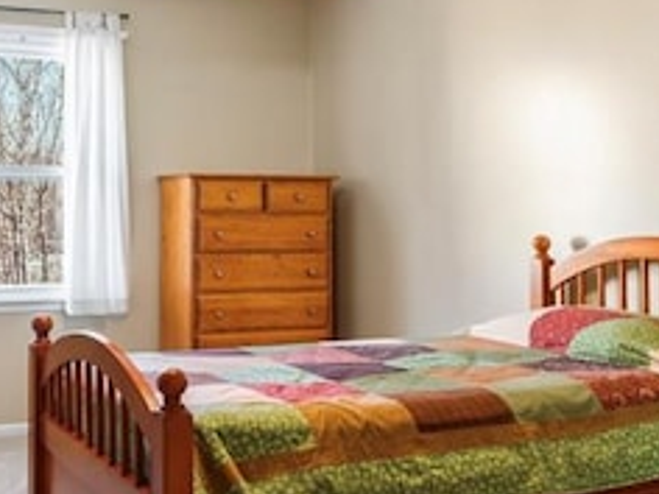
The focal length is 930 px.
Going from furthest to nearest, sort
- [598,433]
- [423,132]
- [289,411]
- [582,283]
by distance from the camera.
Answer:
[423,132]
[582,283]
[598,433]
[289,411]

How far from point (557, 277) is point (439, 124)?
1.10 m

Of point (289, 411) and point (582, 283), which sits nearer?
point (289, 411)

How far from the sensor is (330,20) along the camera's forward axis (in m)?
5.56

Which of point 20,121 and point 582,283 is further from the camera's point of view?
point 20,121

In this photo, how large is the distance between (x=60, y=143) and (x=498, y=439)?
3316mm

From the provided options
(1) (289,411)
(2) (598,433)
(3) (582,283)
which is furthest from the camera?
(3) (582,283)

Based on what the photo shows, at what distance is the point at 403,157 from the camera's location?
198 inches

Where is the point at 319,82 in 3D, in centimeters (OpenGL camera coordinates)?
(-8, 101, -571)

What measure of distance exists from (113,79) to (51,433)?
8.61 feet

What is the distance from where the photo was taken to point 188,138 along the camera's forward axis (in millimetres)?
5374

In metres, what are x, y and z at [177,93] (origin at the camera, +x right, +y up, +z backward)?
(-0.90, 0.90, -5.33)

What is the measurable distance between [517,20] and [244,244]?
5.70 ft

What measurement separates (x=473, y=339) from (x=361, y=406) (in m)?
1.45

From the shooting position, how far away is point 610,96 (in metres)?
3.87

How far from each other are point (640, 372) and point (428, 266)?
78.8 inches

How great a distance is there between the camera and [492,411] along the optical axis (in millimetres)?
2537

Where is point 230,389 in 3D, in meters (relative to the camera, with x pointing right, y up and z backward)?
(-0.27, -0.38, -2.48)

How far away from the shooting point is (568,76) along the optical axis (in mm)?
4042

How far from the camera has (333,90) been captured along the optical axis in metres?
5.59

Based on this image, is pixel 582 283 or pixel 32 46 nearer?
pixel 582 283

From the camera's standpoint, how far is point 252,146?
559 centimetres

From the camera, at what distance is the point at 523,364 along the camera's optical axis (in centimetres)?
304
